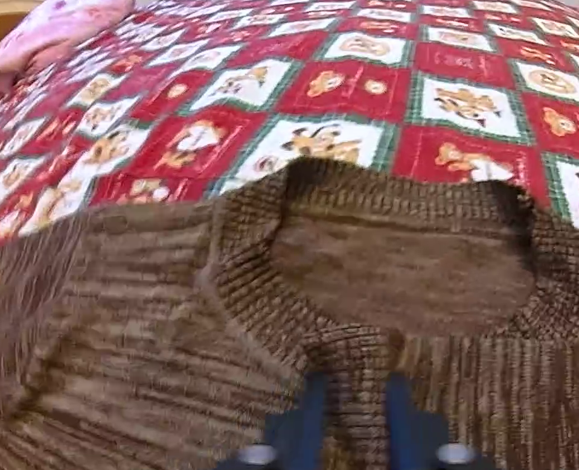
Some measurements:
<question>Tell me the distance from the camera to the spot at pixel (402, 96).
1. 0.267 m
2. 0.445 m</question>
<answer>1</answer>
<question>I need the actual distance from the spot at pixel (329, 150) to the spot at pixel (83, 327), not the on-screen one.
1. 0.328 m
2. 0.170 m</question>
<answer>2</answer>
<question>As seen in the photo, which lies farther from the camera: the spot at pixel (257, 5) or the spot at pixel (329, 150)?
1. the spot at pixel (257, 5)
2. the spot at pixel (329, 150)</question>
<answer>1</answer>
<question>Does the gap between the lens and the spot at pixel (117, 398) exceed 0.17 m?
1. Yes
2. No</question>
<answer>2</answer>
